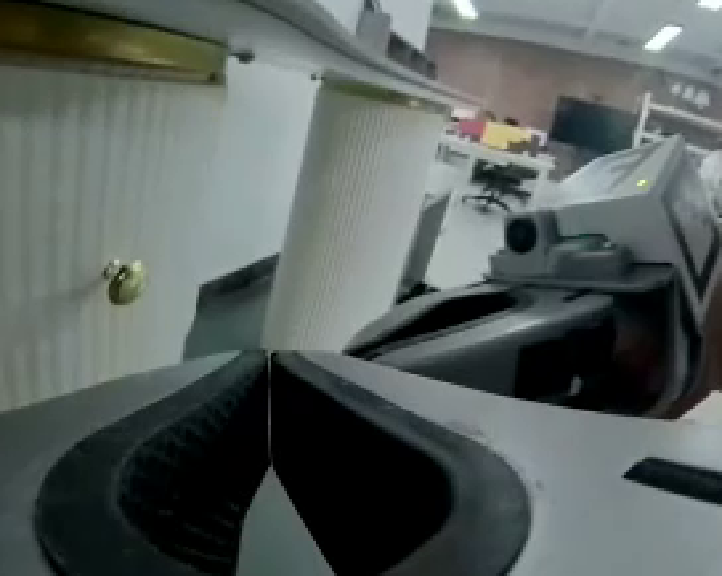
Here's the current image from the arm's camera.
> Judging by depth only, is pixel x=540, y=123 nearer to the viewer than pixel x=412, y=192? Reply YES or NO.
NO.
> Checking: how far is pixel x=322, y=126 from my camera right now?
29.2 inches.
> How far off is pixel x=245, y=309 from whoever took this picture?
50.2 inches.
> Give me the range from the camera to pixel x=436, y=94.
24.2 inches.
